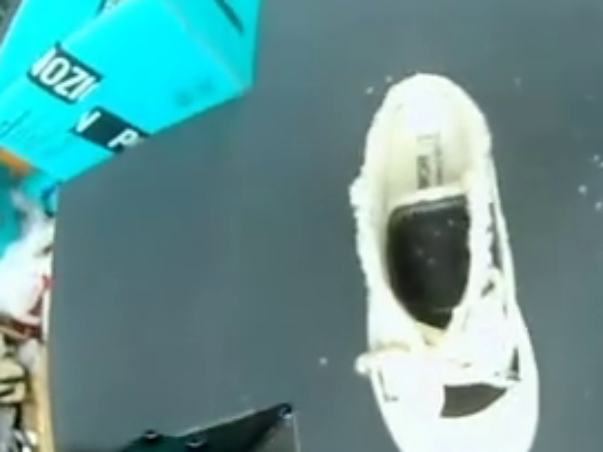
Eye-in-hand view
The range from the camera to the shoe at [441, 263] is 24.1 cm.
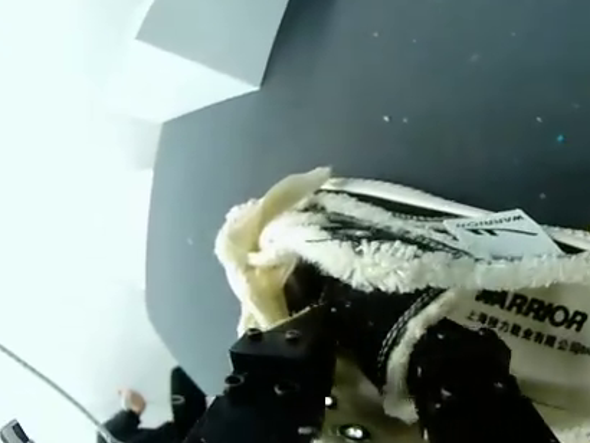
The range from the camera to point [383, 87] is 18.1 cm.
